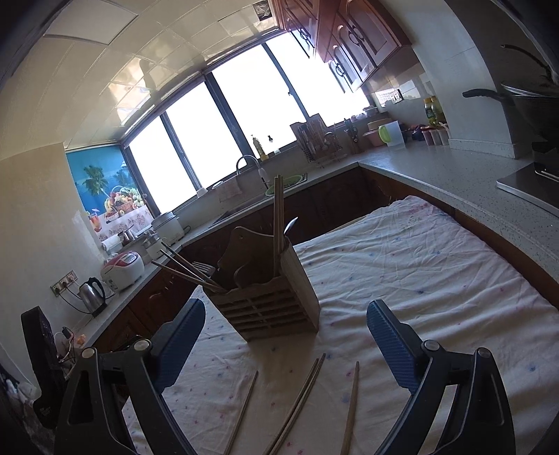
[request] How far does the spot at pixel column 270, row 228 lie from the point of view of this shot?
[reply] 1.43 meters
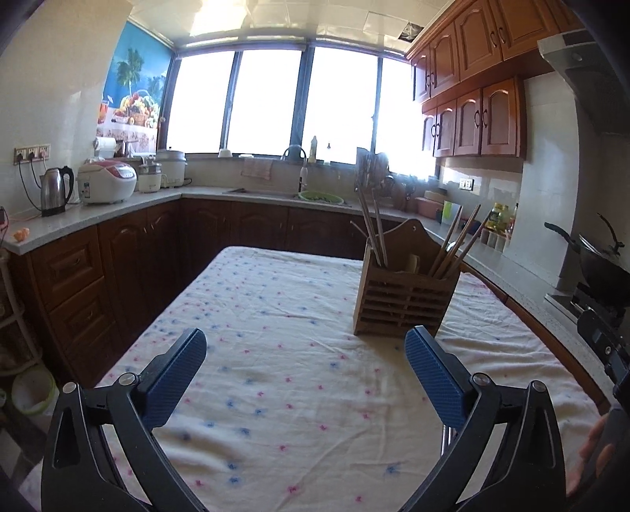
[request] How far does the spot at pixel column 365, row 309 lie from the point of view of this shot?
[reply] 0.35 meters
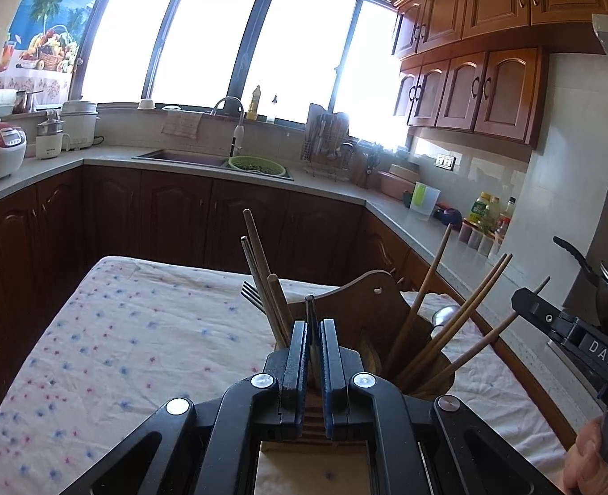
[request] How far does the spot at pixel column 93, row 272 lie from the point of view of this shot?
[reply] 0.38 meters
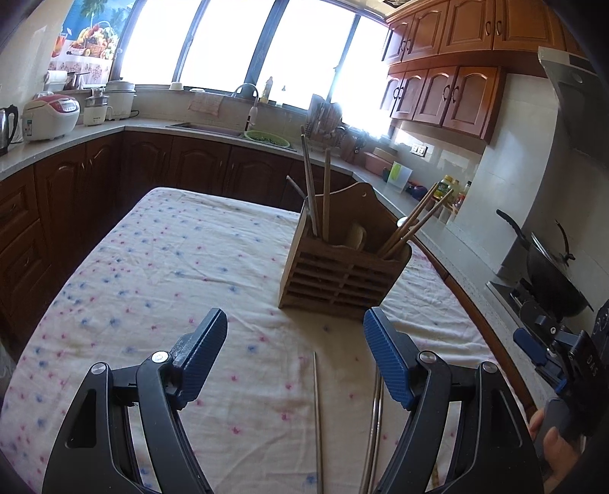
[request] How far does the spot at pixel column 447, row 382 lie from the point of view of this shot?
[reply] 0.06 meters
